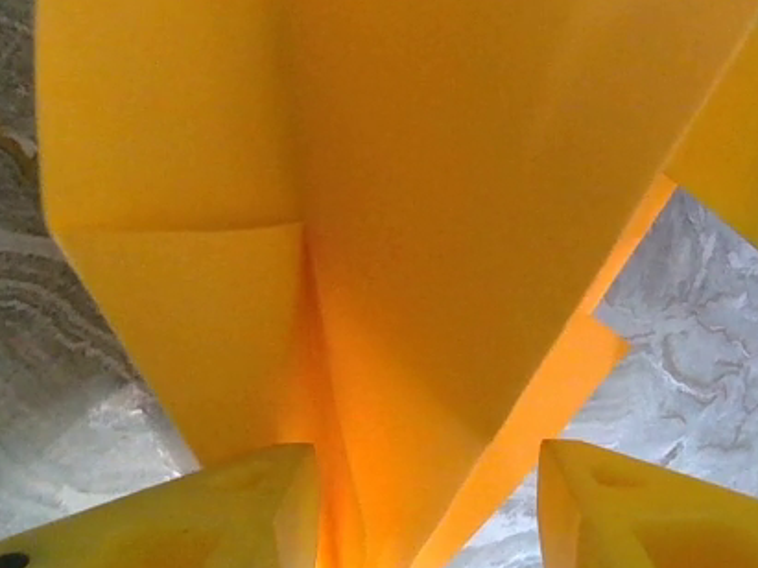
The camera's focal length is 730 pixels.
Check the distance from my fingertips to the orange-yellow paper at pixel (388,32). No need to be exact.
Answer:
Approx. 2 in
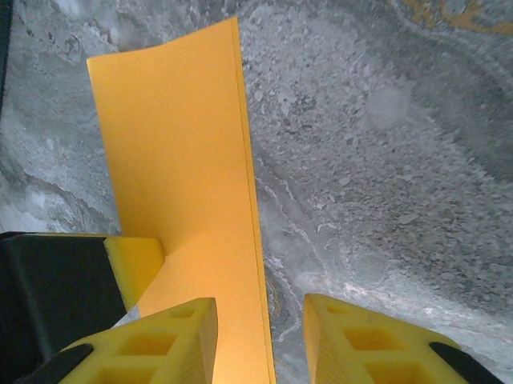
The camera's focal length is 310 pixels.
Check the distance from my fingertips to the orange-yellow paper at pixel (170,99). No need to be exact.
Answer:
Approx. 4 in
